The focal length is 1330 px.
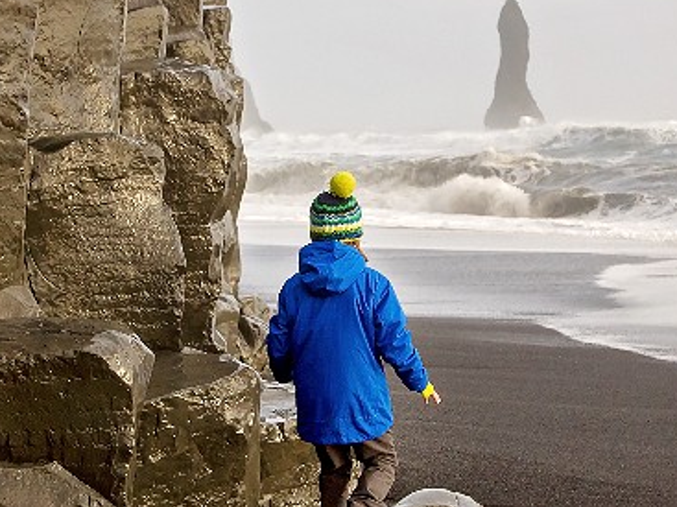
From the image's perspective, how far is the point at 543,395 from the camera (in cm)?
798

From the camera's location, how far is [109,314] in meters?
4.93

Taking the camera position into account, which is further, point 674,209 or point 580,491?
point 674,209

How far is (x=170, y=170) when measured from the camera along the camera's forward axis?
5.58 m

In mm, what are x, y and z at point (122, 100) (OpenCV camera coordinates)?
(-891, -632, 5471)

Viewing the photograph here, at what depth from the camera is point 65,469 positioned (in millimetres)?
4205

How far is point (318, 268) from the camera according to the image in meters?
4.64

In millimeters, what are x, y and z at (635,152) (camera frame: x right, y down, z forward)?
(8901, -3047, 40001)

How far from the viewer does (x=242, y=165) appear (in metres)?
6.46

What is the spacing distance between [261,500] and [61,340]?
1.19 m

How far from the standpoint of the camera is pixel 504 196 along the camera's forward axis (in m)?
28.2

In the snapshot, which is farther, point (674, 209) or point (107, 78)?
point (674, 209)

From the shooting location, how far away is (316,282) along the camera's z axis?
15.2 feet

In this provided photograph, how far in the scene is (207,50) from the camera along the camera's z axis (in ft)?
21.5

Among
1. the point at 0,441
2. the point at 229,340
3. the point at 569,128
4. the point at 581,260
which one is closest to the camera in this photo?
the point at 0,441

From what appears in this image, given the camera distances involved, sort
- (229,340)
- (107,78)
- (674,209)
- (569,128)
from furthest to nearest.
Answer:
(569,128), (674,209), (229,340), (107,78)

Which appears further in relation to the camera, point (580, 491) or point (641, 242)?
point (641, 242)

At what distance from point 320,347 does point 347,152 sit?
46.4 metres

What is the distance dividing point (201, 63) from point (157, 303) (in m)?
1.78

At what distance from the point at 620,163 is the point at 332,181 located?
1162 inches

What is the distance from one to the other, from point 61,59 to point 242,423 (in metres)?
1.66

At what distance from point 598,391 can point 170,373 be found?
13.6ft

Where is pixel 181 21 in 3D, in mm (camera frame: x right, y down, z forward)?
(-788, -1168, 6656)
